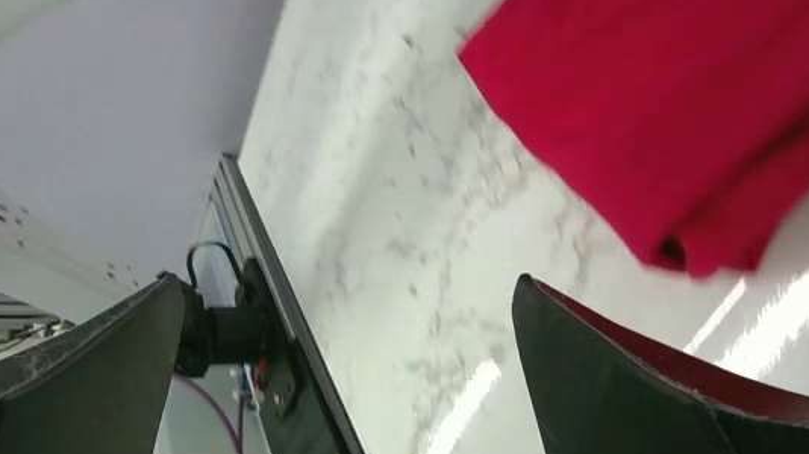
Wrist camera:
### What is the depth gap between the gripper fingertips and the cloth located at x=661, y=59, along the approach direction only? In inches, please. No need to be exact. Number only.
4

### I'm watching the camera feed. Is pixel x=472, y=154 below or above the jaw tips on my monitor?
above

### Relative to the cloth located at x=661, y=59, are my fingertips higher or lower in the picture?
lower

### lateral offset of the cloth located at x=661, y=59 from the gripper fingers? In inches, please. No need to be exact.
5 to the right

